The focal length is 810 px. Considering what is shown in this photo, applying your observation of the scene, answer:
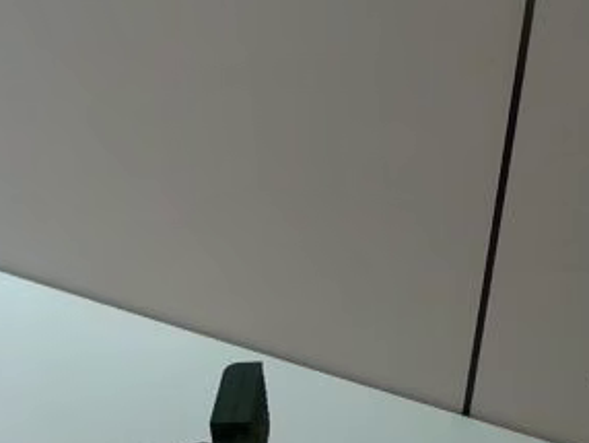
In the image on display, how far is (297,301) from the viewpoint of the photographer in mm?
496

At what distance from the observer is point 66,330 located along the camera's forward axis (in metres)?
0.545

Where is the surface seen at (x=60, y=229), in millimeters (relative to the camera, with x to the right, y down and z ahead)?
(-151, 4, 562)

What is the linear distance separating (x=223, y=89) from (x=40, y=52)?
0.127 m

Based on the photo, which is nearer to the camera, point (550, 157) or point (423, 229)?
point (550, 157)

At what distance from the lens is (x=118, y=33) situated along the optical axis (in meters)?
0.472

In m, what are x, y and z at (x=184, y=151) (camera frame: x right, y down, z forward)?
(-0.063, -0.042, 0.487)

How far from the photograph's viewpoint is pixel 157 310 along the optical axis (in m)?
0.551

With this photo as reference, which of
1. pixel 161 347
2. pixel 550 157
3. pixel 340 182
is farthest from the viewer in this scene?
pixel 161 347

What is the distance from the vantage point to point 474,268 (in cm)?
42.9

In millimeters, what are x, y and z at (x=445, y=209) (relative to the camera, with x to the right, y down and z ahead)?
(80, -7, 422)

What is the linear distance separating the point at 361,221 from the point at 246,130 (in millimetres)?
82

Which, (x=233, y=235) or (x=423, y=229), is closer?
(x=423, y=229)

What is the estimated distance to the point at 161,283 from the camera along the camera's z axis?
541 millimetres

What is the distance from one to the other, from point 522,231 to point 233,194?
17.0 cm

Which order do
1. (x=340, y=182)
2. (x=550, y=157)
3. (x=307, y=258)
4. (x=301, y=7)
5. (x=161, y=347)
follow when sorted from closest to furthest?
(x=550, y=157), (x=301, y=7), (x=340, y=182), (x=307, y=258), (x=161, y=347)

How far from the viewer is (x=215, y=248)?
1.664ft

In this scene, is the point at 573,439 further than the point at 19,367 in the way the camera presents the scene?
No

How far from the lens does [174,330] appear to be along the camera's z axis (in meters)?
0.544

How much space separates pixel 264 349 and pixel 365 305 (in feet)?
0.271

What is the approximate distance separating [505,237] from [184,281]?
0.703 ft

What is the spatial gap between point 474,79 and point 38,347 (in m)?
0.317

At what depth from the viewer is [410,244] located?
1.447 feet
